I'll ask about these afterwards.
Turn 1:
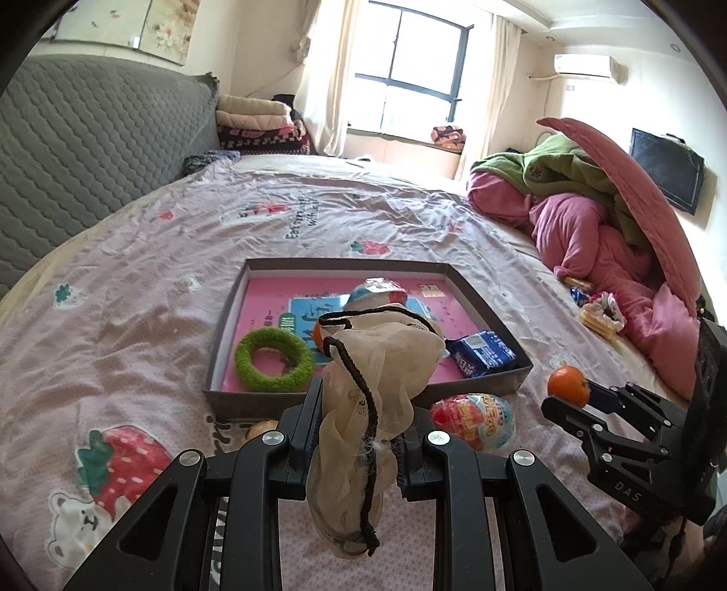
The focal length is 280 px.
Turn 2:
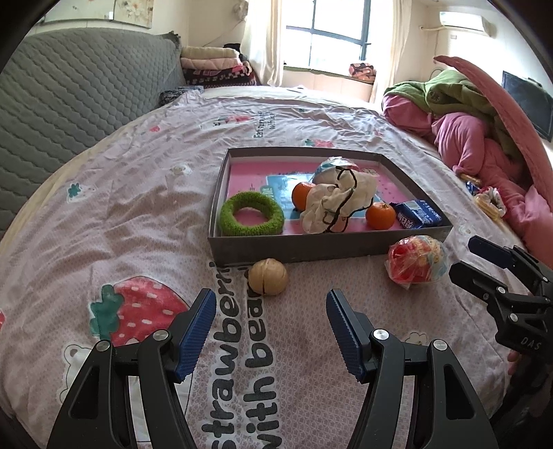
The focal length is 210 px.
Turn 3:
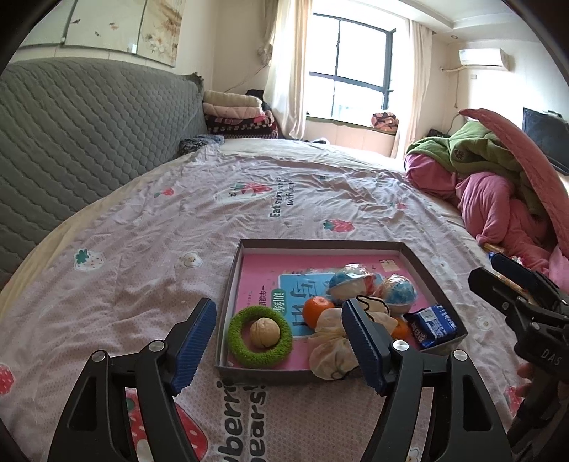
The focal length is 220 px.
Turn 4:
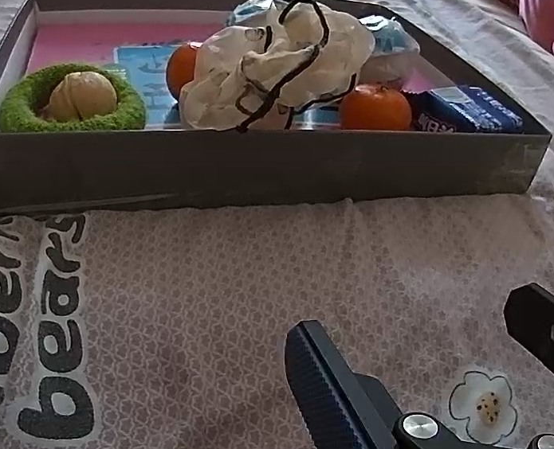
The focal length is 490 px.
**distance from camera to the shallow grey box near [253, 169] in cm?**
20.1

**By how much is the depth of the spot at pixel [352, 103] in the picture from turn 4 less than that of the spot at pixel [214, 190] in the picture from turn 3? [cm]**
32.6

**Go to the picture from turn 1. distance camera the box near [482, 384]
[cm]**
23.2

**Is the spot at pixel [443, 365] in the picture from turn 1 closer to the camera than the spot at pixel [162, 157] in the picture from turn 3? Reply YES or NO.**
YES

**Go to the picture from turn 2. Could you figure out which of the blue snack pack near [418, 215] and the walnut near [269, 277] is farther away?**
blue snack pack

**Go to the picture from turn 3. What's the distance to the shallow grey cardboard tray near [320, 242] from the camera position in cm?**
37.3

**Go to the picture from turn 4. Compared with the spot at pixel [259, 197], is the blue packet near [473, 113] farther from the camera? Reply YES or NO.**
YES

